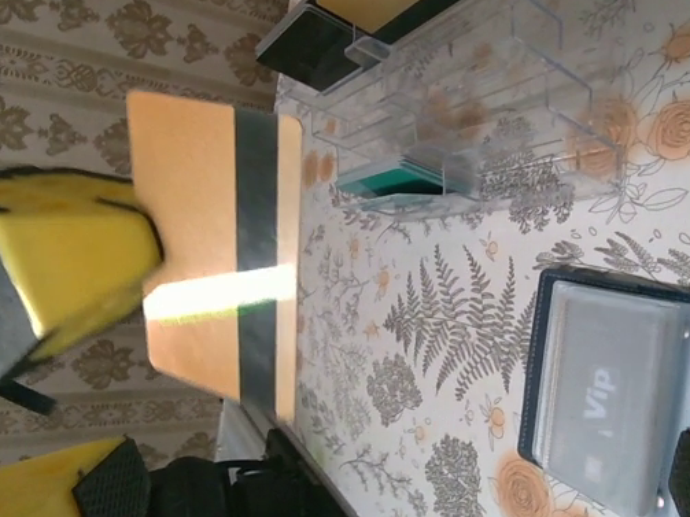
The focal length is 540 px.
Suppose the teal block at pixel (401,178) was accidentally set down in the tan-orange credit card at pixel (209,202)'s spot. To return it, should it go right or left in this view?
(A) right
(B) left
(A) right
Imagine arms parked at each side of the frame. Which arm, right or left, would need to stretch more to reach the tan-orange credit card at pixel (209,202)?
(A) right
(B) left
(A) right
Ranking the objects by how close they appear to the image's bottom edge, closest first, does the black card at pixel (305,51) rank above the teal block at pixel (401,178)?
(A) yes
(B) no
(B) no
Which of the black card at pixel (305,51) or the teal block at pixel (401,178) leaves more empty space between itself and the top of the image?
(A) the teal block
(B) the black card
(A) the teal block
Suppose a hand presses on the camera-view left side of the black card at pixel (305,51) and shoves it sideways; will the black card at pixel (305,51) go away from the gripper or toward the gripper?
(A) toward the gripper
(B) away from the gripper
(A) toward the gripper
